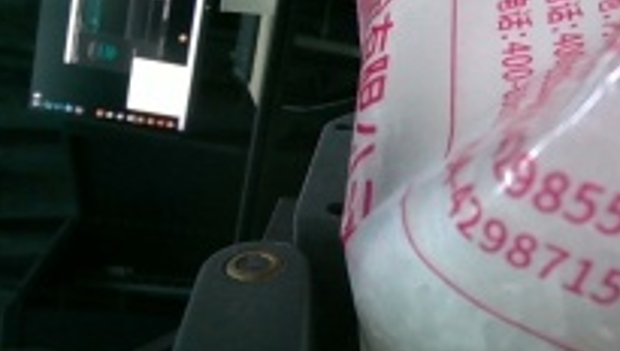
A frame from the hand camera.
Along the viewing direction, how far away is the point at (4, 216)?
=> 6.7ft.
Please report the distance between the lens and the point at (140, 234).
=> 6.3ft.
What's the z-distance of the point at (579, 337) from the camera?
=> 0.2ft.
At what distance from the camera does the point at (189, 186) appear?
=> 6.1ft.
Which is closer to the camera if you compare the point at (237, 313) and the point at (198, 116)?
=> The point at (237, 313).
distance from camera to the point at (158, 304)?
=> 5.7ft.
